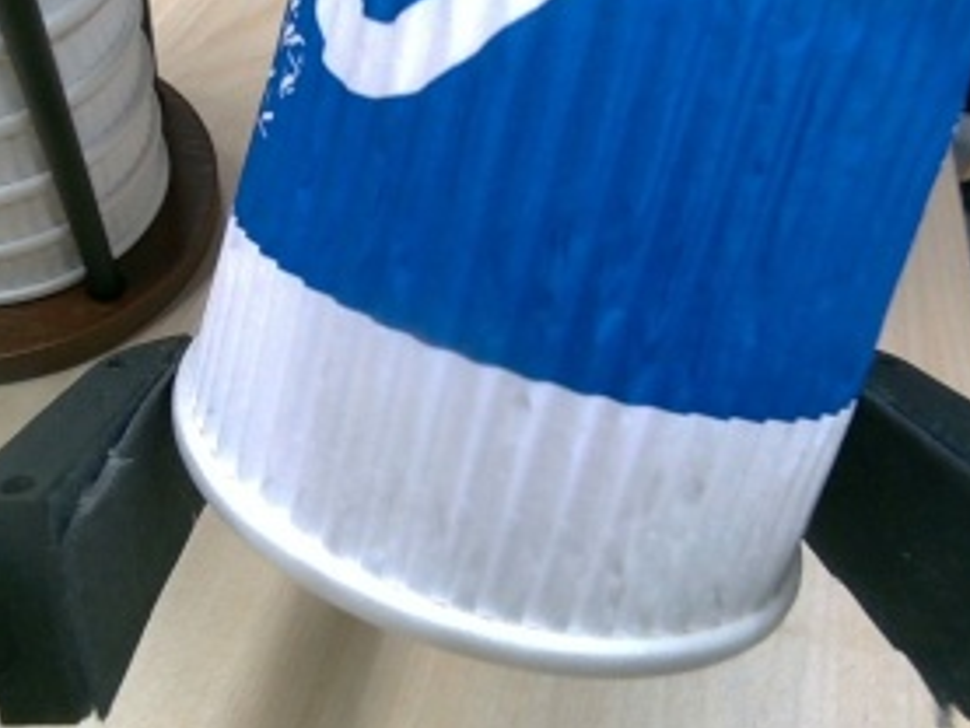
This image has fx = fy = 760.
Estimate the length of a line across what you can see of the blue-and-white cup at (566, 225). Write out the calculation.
True span: about 5.4 cm
Endpoints: (255, 133), (883, 319)
Span in pixels = sqrt((883 - 255)^2 + (319 - 133)^2) = 655 px
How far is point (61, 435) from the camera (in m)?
0.073
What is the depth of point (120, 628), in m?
0.071
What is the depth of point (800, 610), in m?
0.167
